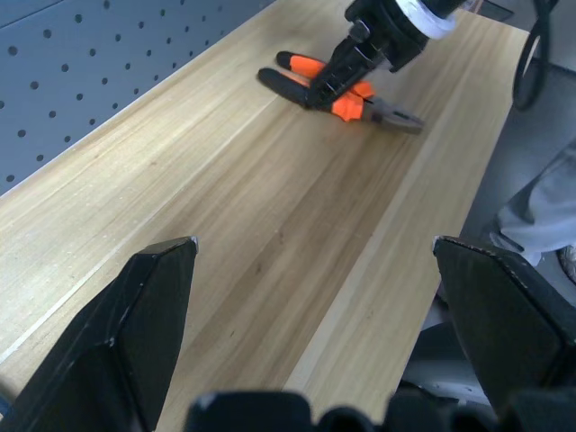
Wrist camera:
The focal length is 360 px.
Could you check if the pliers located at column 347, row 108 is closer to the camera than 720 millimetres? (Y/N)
Y
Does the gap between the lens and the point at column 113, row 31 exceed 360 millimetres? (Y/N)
N
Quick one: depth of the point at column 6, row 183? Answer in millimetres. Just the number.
246
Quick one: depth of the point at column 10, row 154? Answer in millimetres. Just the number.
239
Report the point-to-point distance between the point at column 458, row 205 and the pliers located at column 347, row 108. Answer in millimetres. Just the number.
122
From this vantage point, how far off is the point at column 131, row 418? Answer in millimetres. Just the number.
65
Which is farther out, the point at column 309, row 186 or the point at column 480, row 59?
point at column 480, row 59
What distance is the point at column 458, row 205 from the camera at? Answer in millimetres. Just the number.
275
